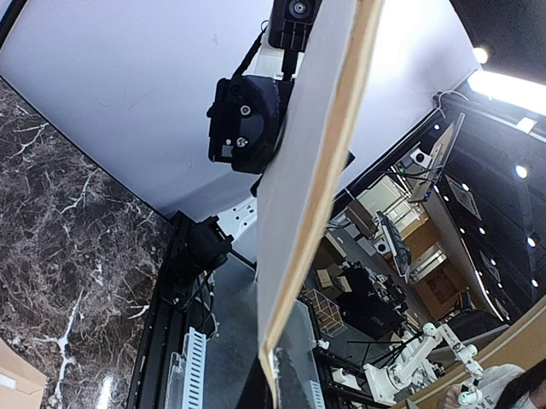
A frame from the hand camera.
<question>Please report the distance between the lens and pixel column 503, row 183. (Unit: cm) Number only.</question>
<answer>312.2</answer>
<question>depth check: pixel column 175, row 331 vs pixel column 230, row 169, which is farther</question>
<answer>pixel column 230, row 169</answer>
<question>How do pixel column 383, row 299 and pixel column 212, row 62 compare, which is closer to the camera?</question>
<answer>pixel column 212, row 62</answer>
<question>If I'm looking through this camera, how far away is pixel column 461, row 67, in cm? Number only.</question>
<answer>61.8</answer>
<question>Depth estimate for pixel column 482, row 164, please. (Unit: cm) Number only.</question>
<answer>340.3</answer>
